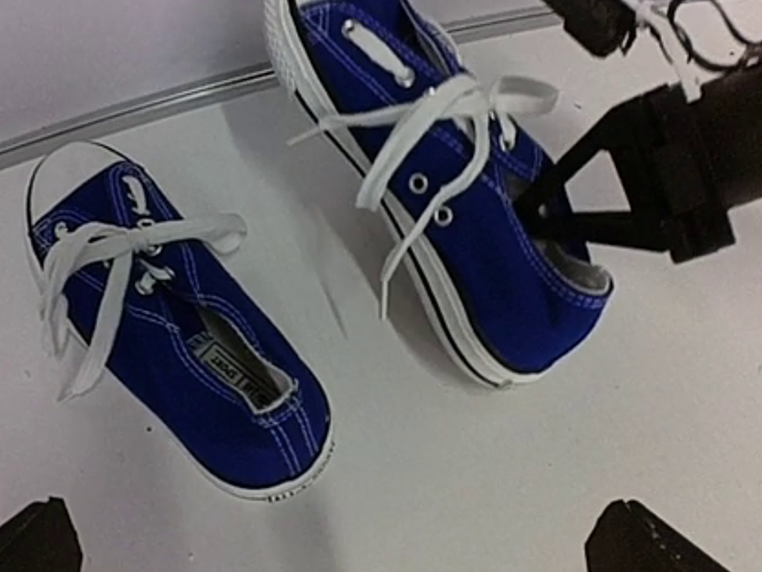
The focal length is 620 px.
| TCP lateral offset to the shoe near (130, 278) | 9.7 centimetres left |
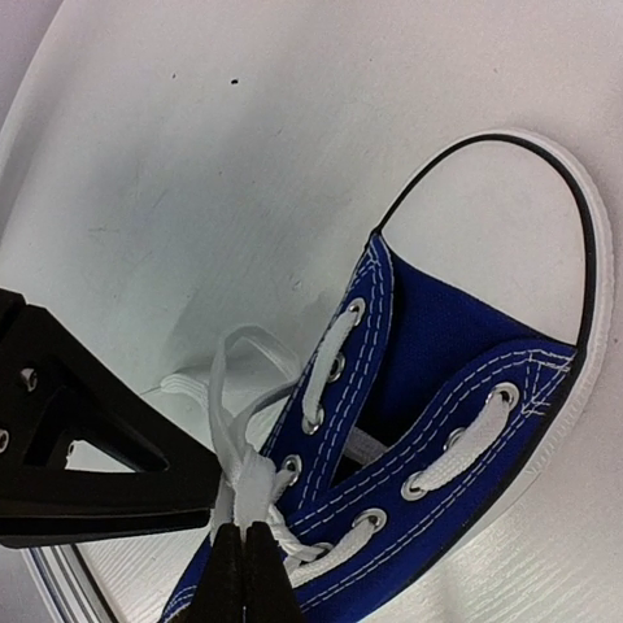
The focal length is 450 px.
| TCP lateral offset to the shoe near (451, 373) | 5.2 centimetres right |
